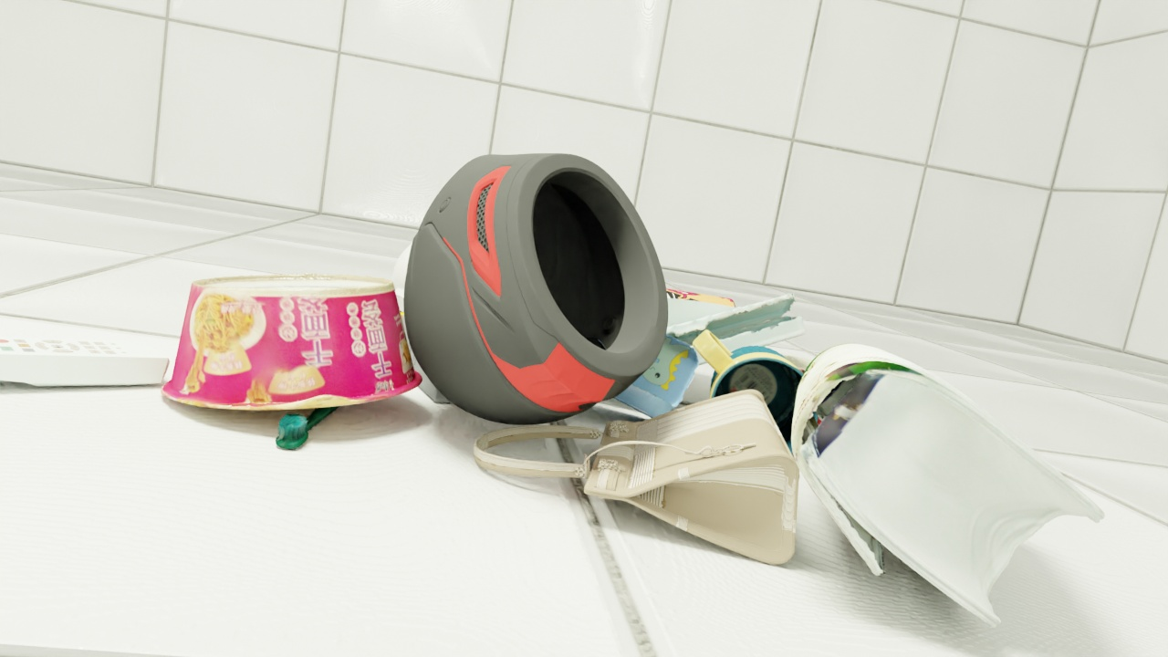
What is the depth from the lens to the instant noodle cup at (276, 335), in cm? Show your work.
Opposite edges: (162, 386), (418, 384)
Actual span parallel to the image plane ~ 18.4 cm
Span in the image = sqrt((418 - 162)**2 + (386 - 384)**2) = 256 px
Focal length ~ 840 px
Depth = focal length * actual span / span in the image = 840 * 18.4 / 256 = 60.4 cm
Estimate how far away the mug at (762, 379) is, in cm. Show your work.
Opposite edges: (693, 342), (794, 406)
Actual span parallel to the image plane ~ 10.0 cm
Span in the image = sqrt((794 - 693)**2 + (406 - 342)**2) = 120 px
Depth = focal length * actual span / span in the image = 840 * 10.0 / 120 = 70.0 cm
